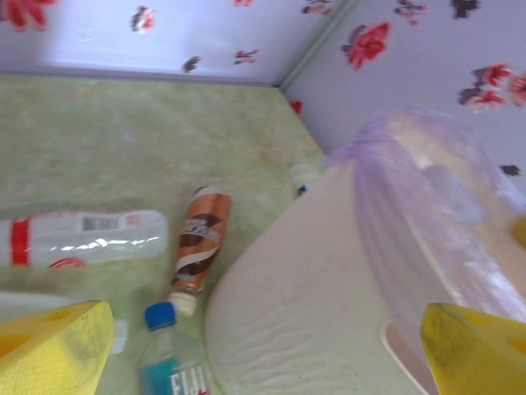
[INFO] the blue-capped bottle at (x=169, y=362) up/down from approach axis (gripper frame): Down: 21.3 cm.
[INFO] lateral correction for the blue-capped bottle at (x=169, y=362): Left.
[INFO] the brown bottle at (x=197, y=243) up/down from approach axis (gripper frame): Down: 16.7 cm.
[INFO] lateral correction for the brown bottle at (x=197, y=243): Left.
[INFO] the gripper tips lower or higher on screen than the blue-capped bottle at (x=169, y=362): Higher.
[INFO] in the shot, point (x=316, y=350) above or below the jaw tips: Below.
